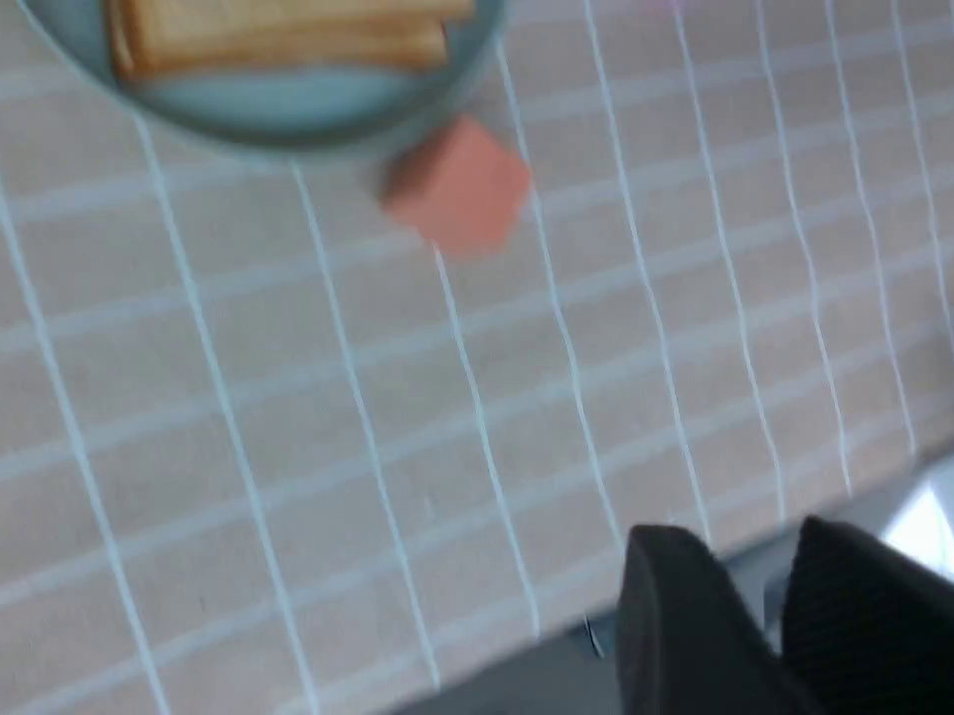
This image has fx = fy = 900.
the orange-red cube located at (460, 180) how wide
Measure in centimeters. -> 4.5
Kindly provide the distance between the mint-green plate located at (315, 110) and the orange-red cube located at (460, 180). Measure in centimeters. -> 5.8
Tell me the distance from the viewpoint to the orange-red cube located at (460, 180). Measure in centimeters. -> 30.7
